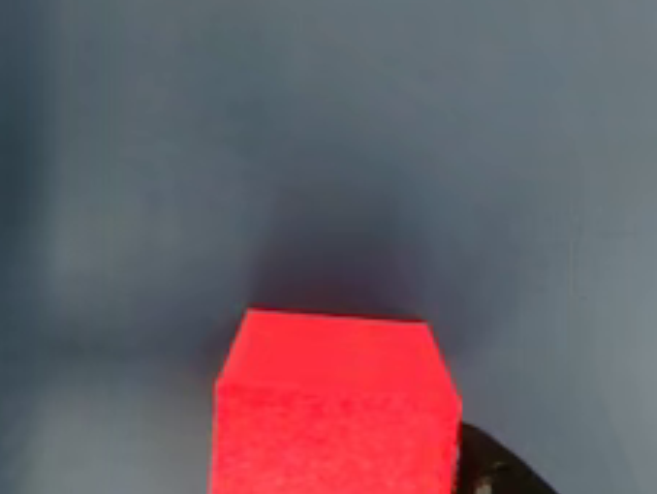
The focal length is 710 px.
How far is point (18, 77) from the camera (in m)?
0.14
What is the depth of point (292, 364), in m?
0.11
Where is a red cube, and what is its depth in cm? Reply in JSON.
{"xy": [338, 408], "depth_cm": 10.0}
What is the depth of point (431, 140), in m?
0.14
